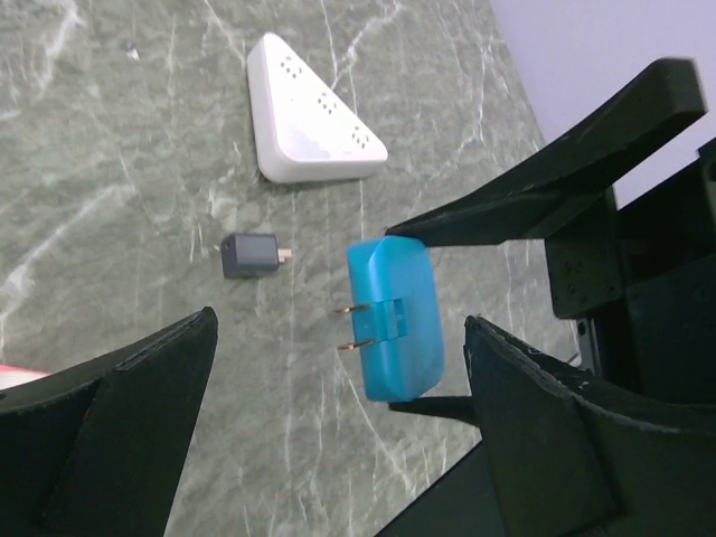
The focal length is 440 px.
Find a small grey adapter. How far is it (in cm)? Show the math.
Location: (252, 255)
Edges: (222, 256), (290, 256)
Size in the image = 290 - 222 = 68 px
True size: about 5.0 cm
Depth = focal length * true size / size in the image = 440 * 5.0 / 68 = 32.4 cm
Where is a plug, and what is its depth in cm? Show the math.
Location: (394, 319)
Edges: (378, 239), (398, 401)
Size in the image = sqrt((398 - 378)^2 + (401 - 239)^2) = 163 px
True size: about 6.1 cm
Depth = focal length * true size / size in the image = 440 * 6.1 / 163 = 16.5 cm
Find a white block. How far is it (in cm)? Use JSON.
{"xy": [308, 112], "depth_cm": 36.1}
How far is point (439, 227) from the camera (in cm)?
18.6
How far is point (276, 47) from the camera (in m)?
0.370
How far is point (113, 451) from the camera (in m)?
0.089
